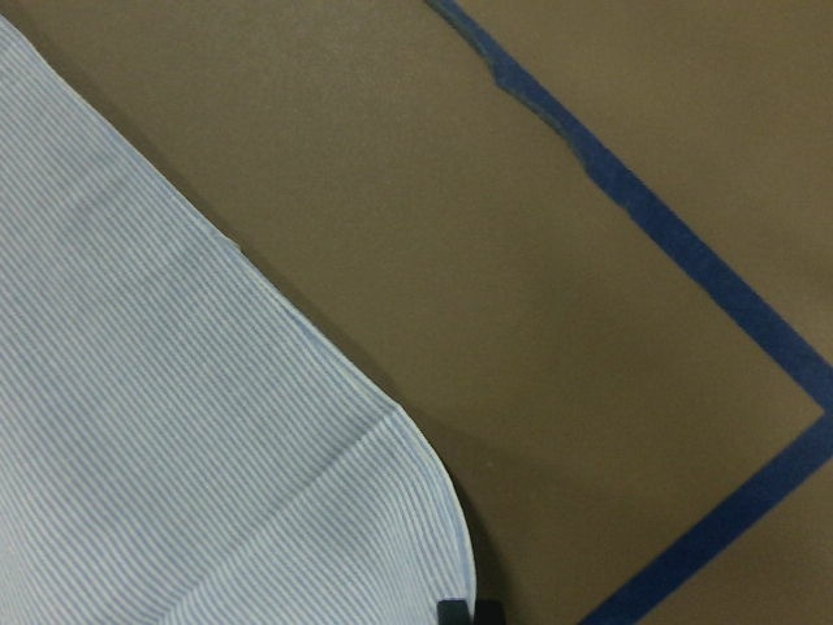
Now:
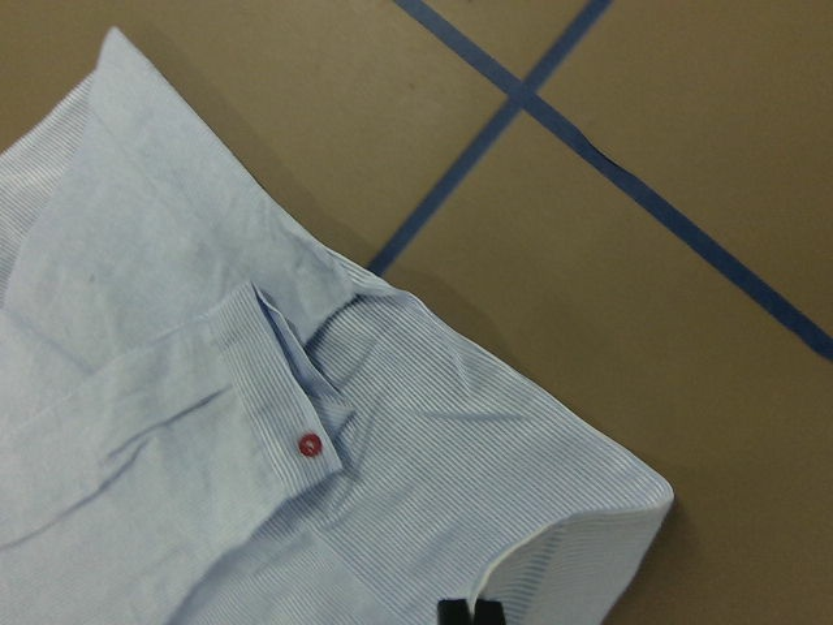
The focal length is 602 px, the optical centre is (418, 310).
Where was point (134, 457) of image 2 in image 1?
out of view
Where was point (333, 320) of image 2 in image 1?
out of view
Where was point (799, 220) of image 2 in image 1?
out of view
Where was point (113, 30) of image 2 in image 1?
out of view
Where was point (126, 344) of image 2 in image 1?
out of view
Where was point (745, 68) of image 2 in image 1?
out of view
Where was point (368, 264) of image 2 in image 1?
out of view
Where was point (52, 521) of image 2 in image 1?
out of view
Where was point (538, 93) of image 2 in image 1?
out of view
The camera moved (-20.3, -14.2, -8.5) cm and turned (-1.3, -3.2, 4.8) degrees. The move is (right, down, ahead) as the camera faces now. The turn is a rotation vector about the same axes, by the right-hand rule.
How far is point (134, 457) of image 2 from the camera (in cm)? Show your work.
In image 1: out of view, so can't triangulate
Estimated depth: about 36.4 cm
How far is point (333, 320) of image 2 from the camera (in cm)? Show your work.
In image 1: out of view, so can't triangulate
Estimated depth: about 33.7 cm
